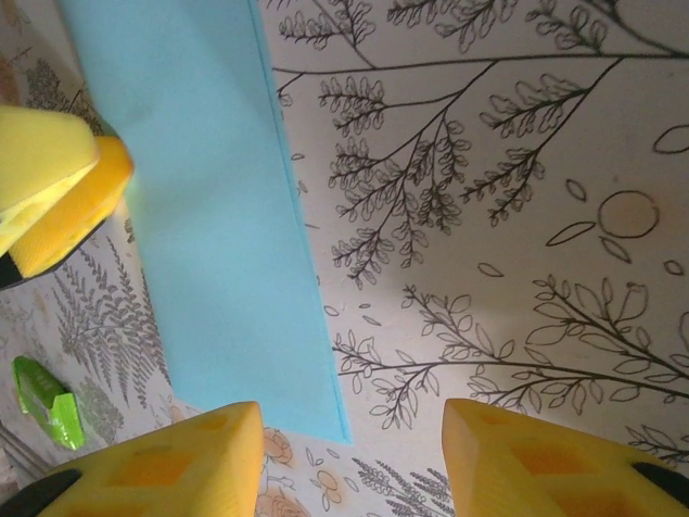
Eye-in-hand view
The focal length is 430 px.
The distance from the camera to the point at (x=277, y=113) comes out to 11.5 cm.
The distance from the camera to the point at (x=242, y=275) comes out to 14.5 cm.
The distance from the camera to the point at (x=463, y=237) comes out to 9.4 cm.
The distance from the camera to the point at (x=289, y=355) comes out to 14.4 cm.
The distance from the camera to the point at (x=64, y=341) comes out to 28.5 cm.
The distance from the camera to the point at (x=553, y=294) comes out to 8.6 cm.
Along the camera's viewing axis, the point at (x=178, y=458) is 7.0 cm out.
